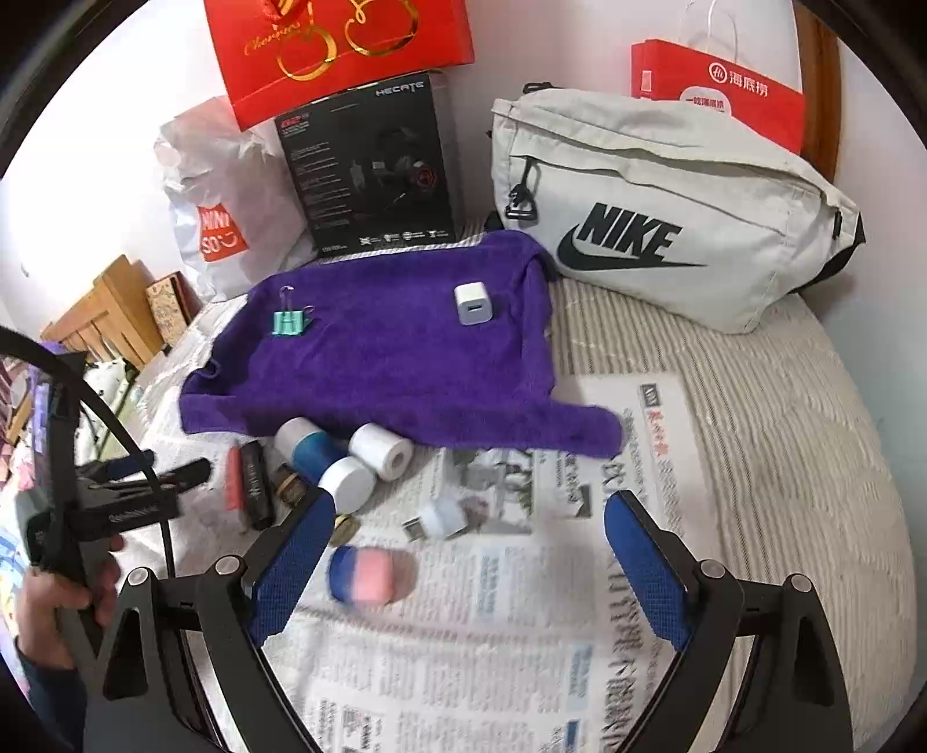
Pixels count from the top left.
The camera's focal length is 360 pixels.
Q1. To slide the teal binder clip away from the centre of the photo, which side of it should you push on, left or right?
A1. right

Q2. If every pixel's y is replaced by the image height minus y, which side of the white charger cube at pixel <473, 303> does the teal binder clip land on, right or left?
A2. left

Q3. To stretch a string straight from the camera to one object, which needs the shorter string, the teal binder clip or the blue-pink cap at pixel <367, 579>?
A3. the blue-pink cap

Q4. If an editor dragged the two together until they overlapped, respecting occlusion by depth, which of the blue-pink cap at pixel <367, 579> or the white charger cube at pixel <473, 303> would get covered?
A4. the white charger cube

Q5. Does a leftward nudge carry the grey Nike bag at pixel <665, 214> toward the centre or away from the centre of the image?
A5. toward the centre

